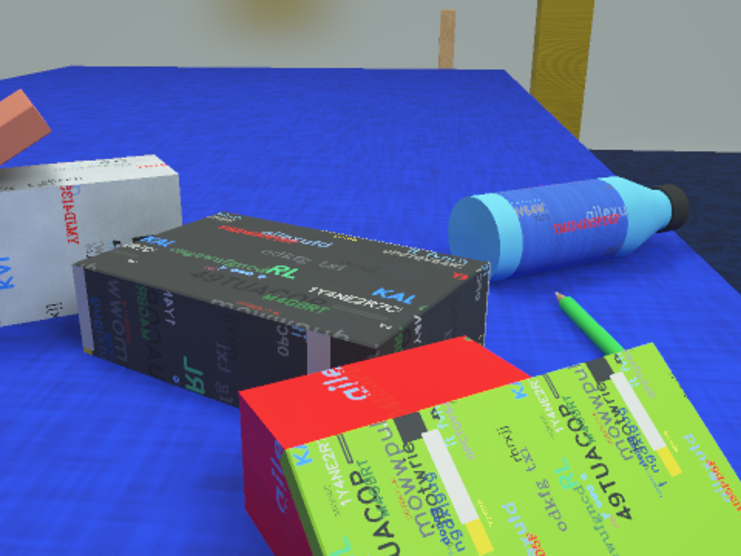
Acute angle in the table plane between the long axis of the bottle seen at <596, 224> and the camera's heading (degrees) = 61
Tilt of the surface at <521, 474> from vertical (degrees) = 51
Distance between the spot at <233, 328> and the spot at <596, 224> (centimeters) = 23.8
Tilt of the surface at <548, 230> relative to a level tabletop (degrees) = 72
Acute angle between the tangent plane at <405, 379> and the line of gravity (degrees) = 90
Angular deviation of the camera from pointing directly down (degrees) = 69
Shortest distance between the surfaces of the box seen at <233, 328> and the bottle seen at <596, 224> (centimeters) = 6.8
